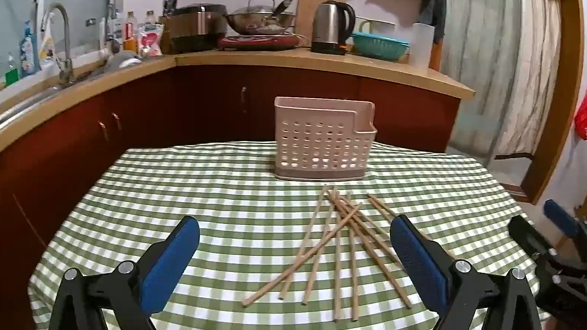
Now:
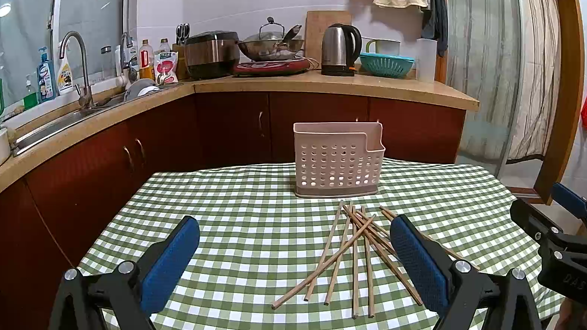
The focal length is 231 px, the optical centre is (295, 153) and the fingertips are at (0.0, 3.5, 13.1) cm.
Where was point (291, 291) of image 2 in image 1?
[264, 287]
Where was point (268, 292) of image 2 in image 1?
[238, 287]
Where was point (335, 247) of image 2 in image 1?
[316, 237]
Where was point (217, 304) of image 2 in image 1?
[182, 299]
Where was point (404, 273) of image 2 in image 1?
[392, 272]
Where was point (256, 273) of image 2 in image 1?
[225, 264]
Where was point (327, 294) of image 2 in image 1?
[305, 292]
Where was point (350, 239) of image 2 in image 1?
[333, 229]
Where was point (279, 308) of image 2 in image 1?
[250, 307]
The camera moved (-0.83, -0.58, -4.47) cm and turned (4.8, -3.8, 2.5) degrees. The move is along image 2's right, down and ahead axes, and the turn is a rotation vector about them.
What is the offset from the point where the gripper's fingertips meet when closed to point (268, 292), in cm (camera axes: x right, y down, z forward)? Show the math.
Same point in image 1: (238, 287)
Lens distortion: significant, but it mostly cancels in the depth
With the camera's turn undone = (238, 287) rotated by (-4.8, 3.8, -2.5) degrees = (258, 314)
Disparity in y = 314 - 292 = 22 px
Pixels from centre = 314 - 153 = 161 px
Depth = (focal length * move down - pixels from centre * move ahead) / disparity = (231 * (-0.58) - 161 * (-4.47)) / 22 = (-133.98 - (-719.67)) / 22 = 585.69 / 22 = 26.6 cm
Right of the camera: about -3.6 cm
Down from the camera: about 18.5 cm
From the fingertips = (right, down, depth) - fingertips = (-3.6, 18.5, 26.6) - (0.0, 3.5, 13.1) = (-3.6, 15.0, 13.5) cm
Is that point where the fingertips would close? no
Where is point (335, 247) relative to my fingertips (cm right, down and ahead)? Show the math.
Same point in image 1: (316, 237)
Lens distortion: too large to triangulate
Depth: about 35.1 cm
Right of the camera: about 6.6 cm
Down from the camera: about 15.2 cm
From the fingertips = (right, down, depth) - fingertips = (6.6, 15.2, 35.1) - (0.0, 3.5, 13.1) = (6.6, 11.7, 22.0) cm
Is that point where the fingertips would close? no
